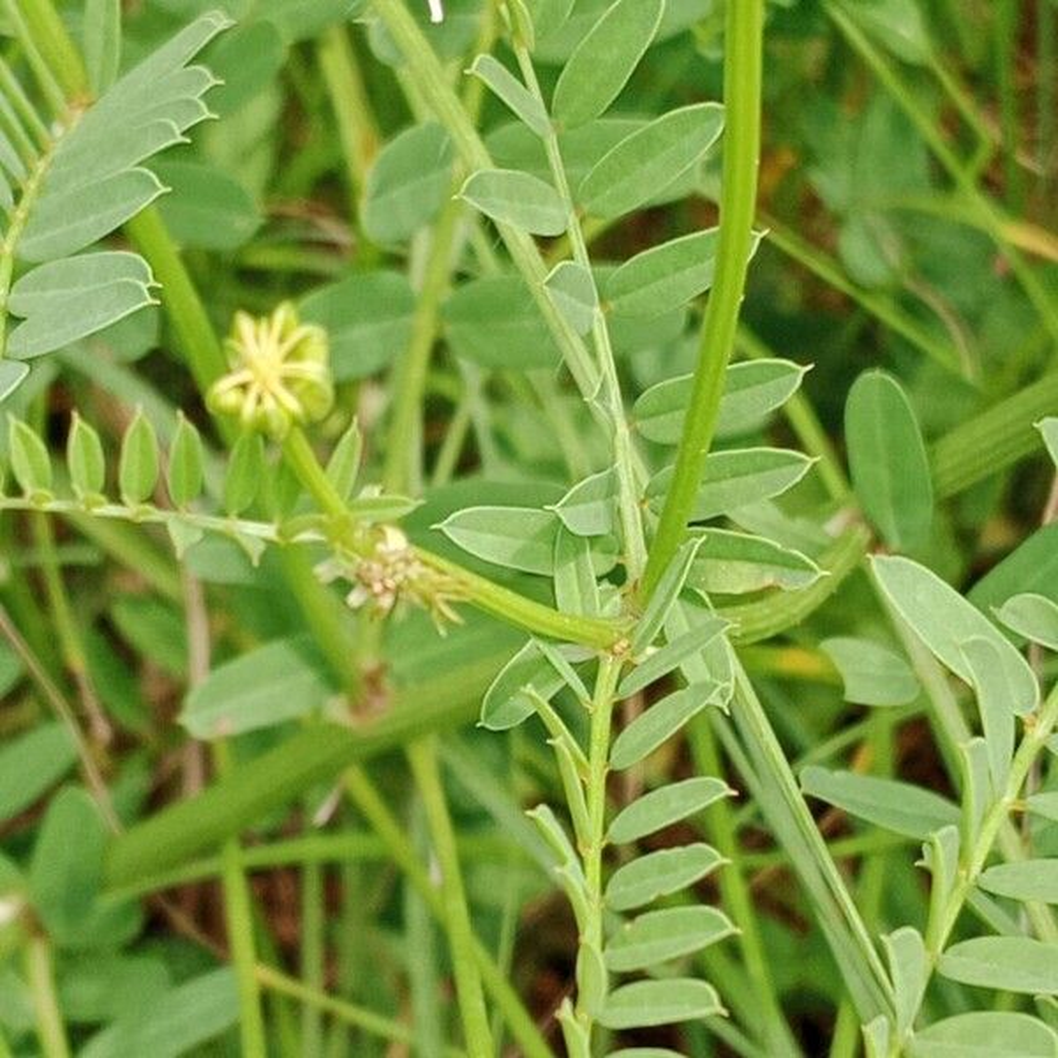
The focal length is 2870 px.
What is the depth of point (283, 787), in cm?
32.9
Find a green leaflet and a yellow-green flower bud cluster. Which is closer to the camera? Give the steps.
Green leaflet: pixel (889, 461), depth: about 30.4 cm
Yellow-green flower bud cluster: pixel (274, 372), depth: about 22.3 cm
Comparison: 22.3 < 30.4
Answer: yellow-green flower bud cluster
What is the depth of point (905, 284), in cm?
37.0
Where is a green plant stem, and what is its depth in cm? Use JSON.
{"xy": [603, 355], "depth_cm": 25.8}
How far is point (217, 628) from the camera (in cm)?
37.6
